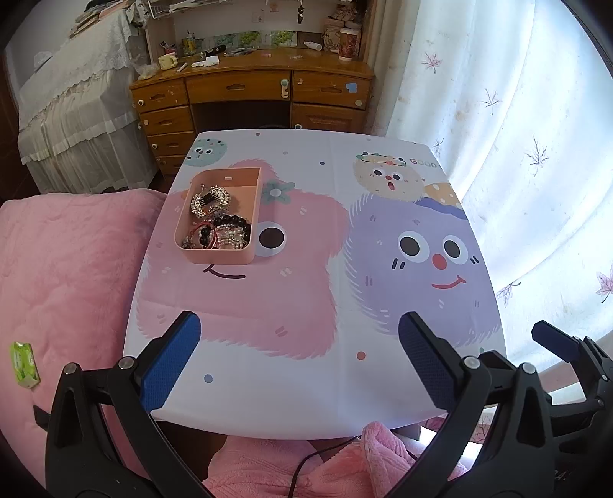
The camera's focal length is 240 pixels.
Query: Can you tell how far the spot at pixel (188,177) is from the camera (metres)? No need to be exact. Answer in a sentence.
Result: The z-distance from the camera to the spot at pixel (188,177) is 0.47 metres.
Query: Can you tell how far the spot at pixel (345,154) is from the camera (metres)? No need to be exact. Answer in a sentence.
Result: The z-distance from the camera to the spot at pixel (345,154) is 0.53 metres.
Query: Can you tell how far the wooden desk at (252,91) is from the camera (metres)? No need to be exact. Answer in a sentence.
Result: The z-distance from the camera to the wooden desk at (252,91) is 0.88 metres.
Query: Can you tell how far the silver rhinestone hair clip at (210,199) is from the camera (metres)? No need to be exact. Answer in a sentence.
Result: The z-distance from the camera to the silver rhinestone hair clip at (210,199) is 0.41 metres.
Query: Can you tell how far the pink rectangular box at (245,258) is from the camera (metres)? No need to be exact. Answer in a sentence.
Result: The z-distance from the camera to the pink rectangular box at (245,258) is 0.35 metres.
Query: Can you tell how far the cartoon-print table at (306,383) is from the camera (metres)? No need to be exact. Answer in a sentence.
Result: The z-distance from the camera to the cartoon-print table at (306,383) is 0.27 metres.
